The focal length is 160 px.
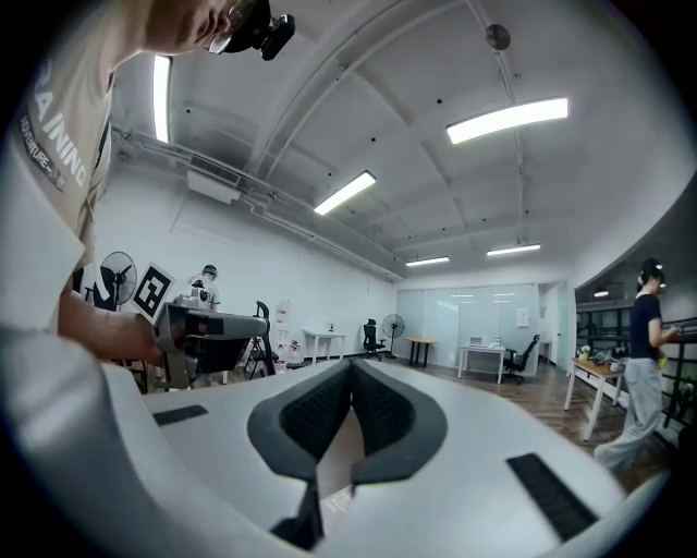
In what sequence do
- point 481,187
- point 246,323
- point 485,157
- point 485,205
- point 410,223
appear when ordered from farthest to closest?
point 410,223 → point 485,205 → point 481,187 → point 485,157 → point 246,323

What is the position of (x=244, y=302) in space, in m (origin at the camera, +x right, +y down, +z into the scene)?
(-2.040, 0.424, 2.756)

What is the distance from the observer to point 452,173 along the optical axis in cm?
236.1

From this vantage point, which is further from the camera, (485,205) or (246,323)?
(485,205)

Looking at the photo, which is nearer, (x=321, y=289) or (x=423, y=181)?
(x=423, y=181)

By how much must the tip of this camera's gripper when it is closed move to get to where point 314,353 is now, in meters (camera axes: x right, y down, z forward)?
(-0.853, 1.586, 3.317)

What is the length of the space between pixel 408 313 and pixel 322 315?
289.9 centimetres

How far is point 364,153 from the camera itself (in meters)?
2.273

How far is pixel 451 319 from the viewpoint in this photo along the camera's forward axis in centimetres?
420.0

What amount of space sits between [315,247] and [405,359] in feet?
13.516

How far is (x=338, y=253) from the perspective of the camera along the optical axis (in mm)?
4109

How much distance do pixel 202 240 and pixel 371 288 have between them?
4.493m

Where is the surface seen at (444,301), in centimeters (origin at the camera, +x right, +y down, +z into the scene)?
(272.3, 63.6, 449.0)

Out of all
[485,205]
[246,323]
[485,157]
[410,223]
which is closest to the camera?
[246,323]

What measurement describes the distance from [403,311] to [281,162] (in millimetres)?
5242

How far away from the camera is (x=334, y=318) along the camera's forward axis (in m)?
4.119

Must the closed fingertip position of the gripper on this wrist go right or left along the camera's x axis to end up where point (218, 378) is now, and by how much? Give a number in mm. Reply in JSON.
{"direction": "left", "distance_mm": 1902}

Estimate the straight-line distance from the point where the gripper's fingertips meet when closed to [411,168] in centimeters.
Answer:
322.7

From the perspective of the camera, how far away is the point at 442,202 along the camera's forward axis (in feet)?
10.062

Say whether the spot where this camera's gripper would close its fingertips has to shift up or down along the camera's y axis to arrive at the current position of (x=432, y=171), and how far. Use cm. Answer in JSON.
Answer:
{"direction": "up", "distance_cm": 192.8}

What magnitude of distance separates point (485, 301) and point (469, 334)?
0.960 metres

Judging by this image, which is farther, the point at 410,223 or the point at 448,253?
the point at 448,253

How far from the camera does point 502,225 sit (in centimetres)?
295.3

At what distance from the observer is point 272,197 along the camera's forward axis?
7.427 feet

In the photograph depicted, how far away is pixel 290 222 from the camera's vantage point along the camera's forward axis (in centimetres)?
297.7

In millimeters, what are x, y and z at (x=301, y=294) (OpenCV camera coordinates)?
(-1158, 334, 3570)

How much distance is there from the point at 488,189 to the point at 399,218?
2.116 m
